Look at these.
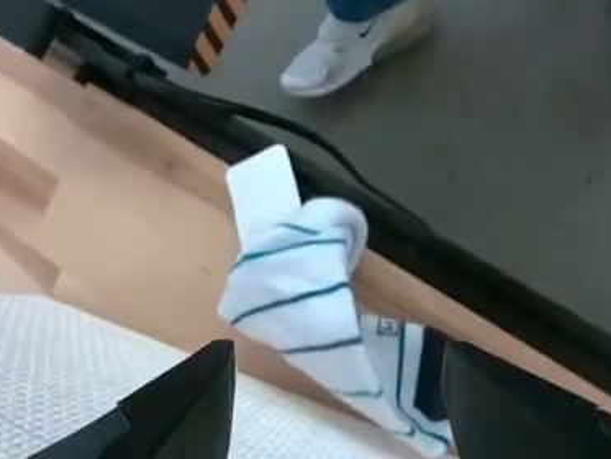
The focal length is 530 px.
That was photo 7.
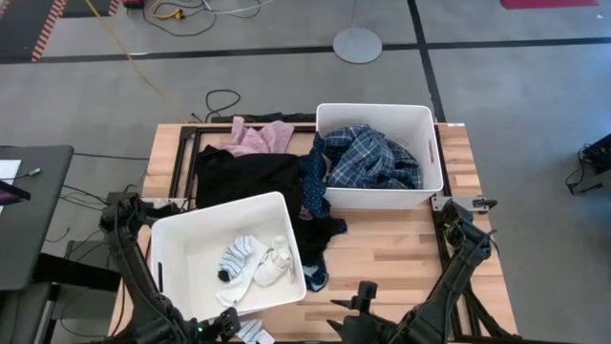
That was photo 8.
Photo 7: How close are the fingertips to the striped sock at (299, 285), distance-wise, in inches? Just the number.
2.9
